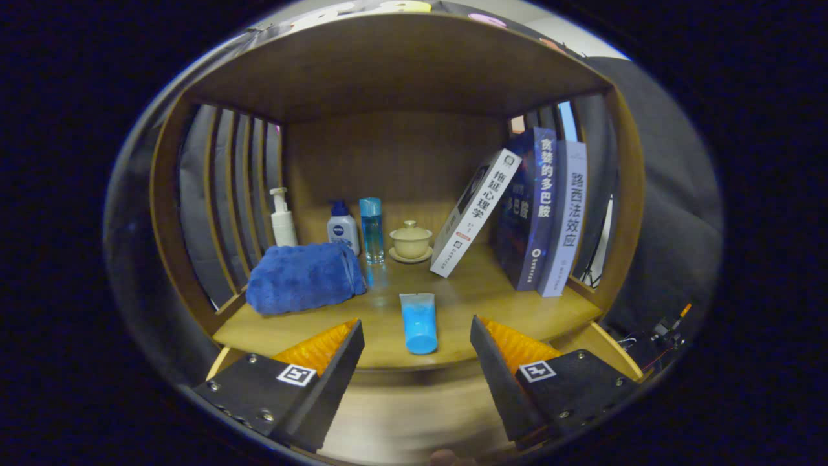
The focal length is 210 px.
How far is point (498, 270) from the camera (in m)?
0.368
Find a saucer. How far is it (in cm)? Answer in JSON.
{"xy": [415, 260], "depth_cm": 39.3}
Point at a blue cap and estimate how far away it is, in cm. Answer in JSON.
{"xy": [340, 209], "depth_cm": 39.8}
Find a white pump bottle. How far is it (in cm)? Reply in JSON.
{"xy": [282, 221], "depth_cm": 34.8}
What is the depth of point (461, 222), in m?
0.312
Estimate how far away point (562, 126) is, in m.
0.243
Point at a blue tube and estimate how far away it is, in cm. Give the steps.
Location: (418, 322)
Endpoints: (403, 324), (436, 322)
Size in pixels = sqrt((436 - 403)^2 + (324 - 322)^2) = 33 px
Physical size: about 3.2 cm
Distance = focal length * physical size / size in pixels = 210 * 3.2 / 33 = 20.4 cm
